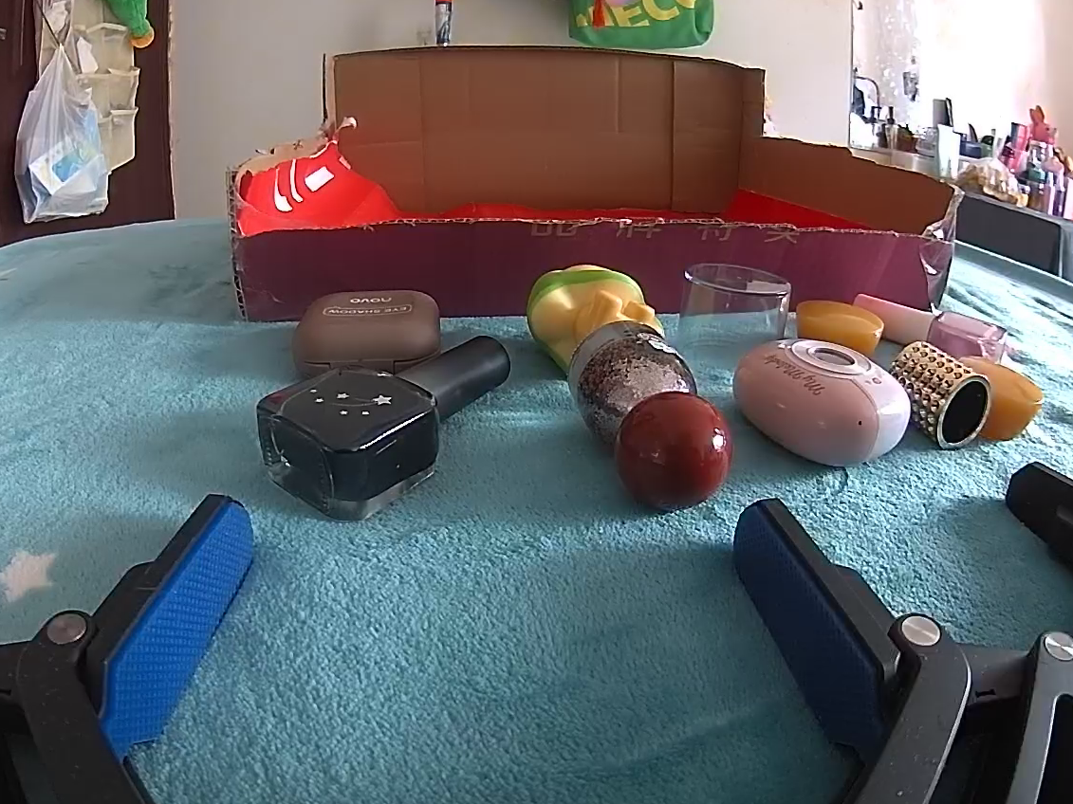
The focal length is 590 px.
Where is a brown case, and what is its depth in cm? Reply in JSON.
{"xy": [392, 333], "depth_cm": 18.0}
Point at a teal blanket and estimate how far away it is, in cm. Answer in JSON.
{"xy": [503, 718], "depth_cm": 7.3}
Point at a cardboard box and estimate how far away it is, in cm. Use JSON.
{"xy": [555, 132], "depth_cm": 45.8}
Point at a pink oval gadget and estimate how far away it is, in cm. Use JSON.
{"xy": [824, 401], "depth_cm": 12.7}
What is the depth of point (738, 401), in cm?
15.5
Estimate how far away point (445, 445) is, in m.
0.15
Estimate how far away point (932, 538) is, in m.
0.10
